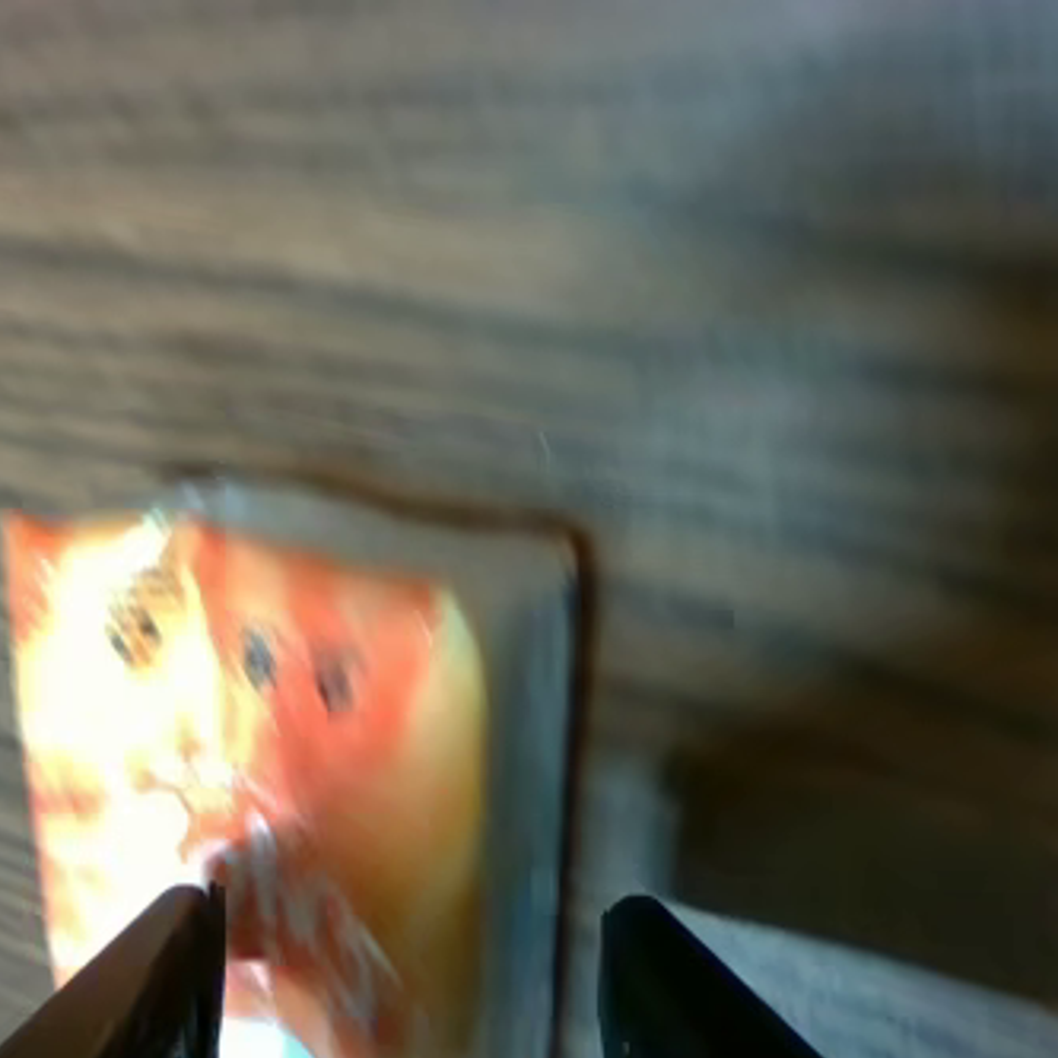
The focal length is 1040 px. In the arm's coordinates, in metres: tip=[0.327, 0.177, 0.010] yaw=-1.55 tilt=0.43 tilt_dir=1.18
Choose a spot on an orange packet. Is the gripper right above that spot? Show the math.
Orange packet: pixel (335, 779)
Spot straight below the gripper: (443, 909)
Offset right in the picture ≈ -0.012 m
Offset up in the picture ≈ 0.011 m
Picture right, in the arm's axes = (cos(yaw), sin(yaw)) = (cos(-1.55), sin(-1.55)) = (0.021, -1.000)
Picture up, in the arm's axes = (-sin(yaw), cos(yaw)) = (1.000, 0.021)
Move = offset right × picture right + offset up × picture up = -0.012 × (0.021, -1.000) + 0.011 × (1.000, 0.021) = (0.011, 0.012) m
Target = tip + move = (0.327, 0.177) + (0.011, 0.012) = (0.338, 0.189) m
Distance to move = √(0.011² + 0.012²) = 0.016 m
Lined up (within 0.02 m)? 0.016 < 0.02, so yes
